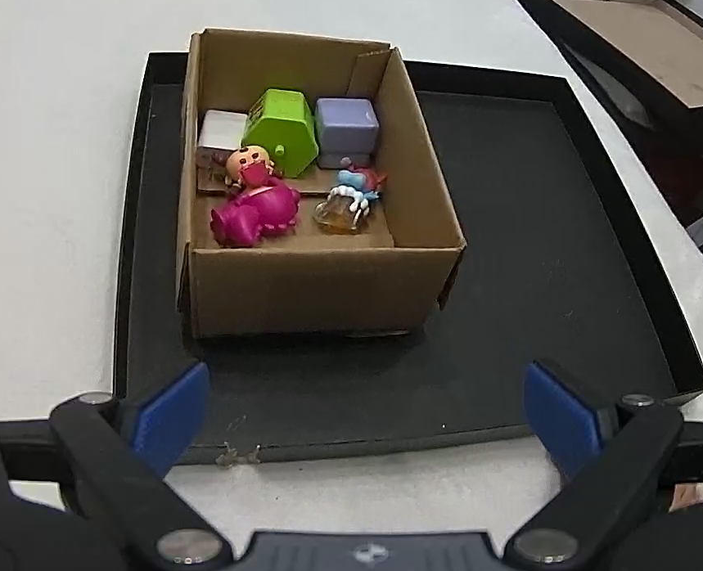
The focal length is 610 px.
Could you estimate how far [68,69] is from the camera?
1.698 ft

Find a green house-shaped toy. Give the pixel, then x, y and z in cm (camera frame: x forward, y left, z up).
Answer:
(281, 128), at (42.6, 5.0, 11.2)

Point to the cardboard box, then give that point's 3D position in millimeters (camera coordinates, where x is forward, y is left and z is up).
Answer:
(322, 201), at (455, 21, 62)

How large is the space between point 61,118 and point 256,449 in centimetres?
34.2

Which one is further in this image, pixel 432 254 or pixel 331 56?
pixel 331 56

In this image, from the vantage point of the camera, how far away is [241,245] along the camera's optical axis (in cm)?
39.2

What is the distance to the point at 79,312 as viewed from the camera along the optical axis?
1.237 feet

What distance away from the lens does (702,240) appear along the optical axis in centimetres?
81.8

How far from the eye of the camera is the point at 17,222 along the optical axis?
0.407 meters

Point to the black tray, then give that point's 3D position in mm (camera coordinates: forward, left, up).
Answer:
[547, 267], at (476, -157, 13)

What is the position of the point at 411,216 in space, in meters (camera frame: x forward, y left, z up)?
(0.401, -0.039, 0.045)

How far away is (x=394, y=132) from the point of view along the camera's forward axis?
43.5 cm

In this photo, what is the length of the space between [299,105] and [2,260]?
247 mm

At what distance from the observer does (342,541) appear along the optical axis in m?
0.064

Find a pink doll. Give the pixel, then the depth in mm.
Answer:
(257, 201), 404 mm

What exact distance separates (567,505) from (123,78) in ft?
1.829

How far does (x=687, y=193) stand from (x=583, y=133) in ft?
1.655

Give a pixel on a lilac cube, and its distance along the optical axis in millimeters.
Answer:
[347, 125], 444 millimeters

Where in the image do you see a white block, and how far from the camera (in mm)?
(222, 129), 445 mm

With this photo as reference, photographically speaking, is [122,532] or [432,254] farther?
[432,254]

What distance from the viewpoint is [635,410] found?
9.5 centimetres

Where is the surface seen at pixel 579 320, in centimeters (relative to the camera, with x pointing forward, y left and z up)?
(45.3, -17.6, -2.9)

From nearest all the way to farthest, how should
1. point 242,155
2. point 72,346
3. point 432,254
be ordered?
point 432,254
point 72,346
point 242,155
